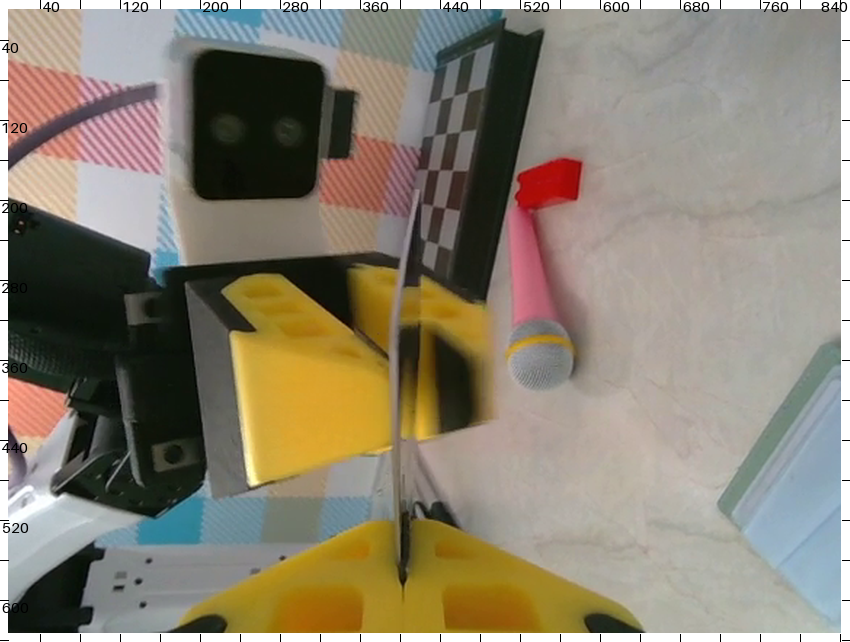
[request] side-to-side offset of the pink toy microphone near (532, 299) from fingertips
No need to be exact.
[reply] right: 11 cm
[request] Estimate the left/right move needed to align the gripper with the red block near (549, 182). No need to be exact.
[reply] right: 12 cm
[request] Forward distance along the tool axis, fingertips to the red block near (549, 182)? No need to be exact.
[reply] 41 cm
